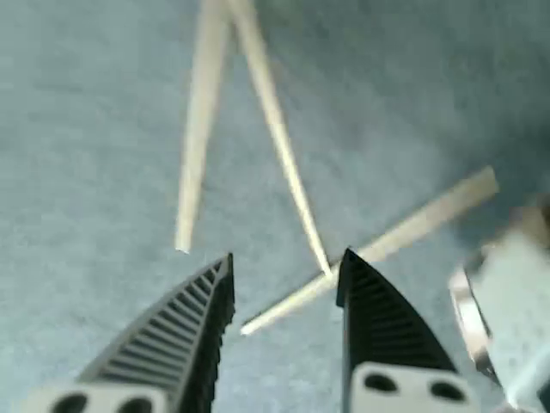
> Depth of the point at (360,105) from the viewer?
around 21.5 cm
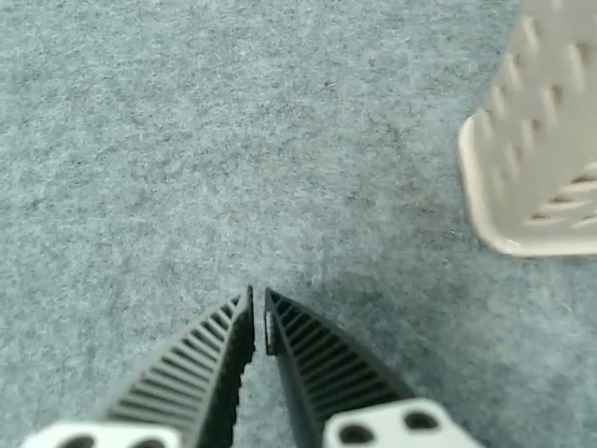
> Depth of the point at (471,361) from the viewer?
around 14.3 cm
